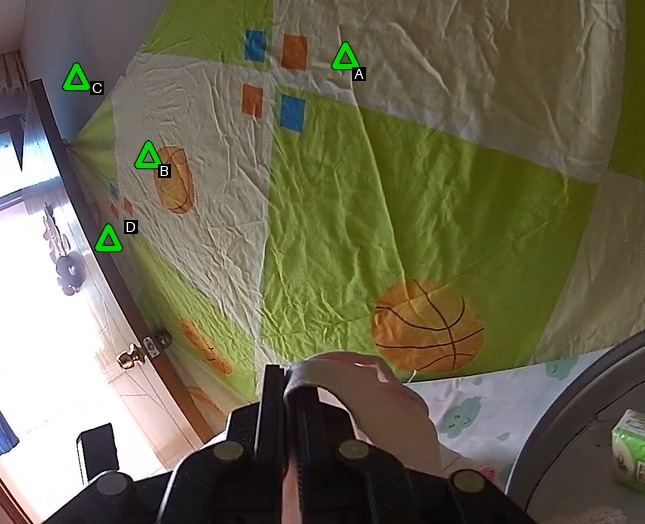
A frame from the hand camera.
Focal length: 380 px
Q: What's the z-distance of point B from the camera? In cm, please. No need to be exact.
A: 63 cm
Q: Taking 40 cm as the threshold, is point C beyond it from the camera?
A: Yes
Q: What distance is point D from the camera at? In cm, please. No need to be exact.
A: 93 cm
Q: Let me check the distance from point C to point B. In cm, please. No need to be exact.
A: 49 cm
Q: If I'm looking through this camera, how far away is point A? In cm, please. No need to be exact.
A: 34 cm
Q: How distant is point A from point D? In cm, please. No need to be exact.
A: 87 cm
